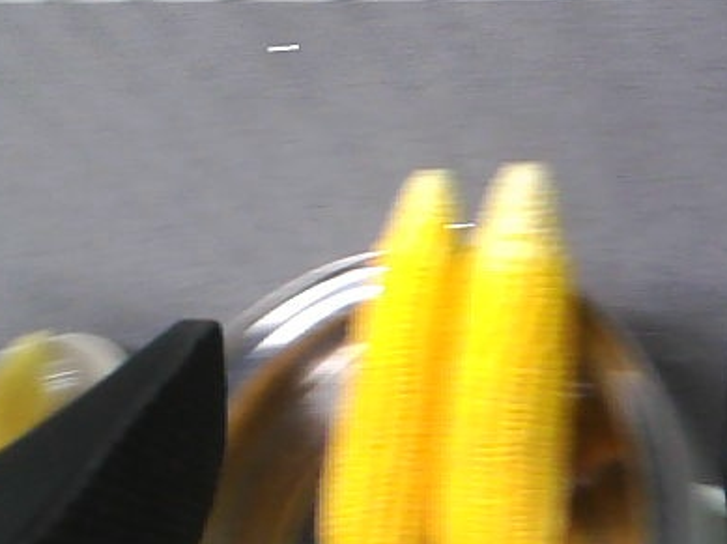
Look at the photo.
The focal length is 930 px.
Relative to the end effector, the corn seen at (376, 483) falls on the left.
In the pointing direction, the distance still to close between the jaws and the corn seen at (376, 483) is 20.6 cm.
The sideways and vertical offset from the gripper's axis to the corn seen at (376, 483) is 4.1 cm to the left and 18.8 cm down.
